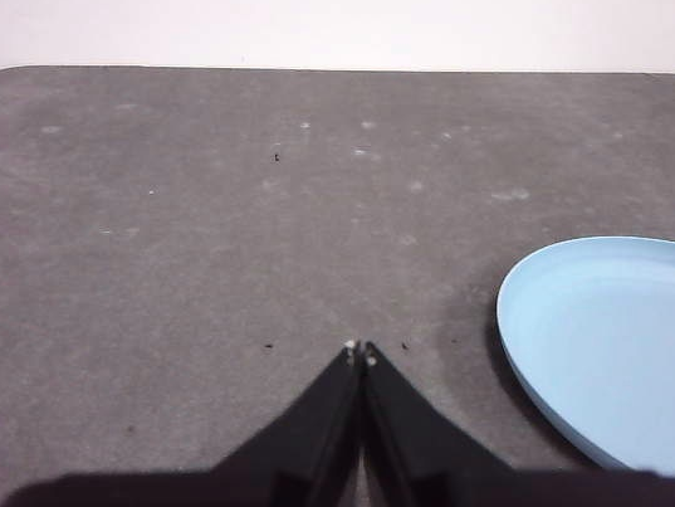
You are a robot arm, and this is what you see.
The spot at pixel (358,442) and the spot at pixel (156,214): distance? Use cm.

Just about 33.9 centimeters.

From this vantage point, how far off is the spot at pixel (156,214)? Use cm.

Approximately 41.9 centimeters.

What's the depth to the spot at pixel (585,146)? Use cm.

I'd say 55.6 centimeters.

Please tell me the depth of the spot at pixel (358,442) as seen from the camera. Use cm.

The spot at pixel (358,442) sits about 11.5 centimeters away.

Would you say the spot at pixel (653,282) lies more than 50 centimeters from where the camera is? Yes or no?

no

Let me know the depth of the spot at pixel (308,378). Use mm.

I'd estimate 288 millimeters.

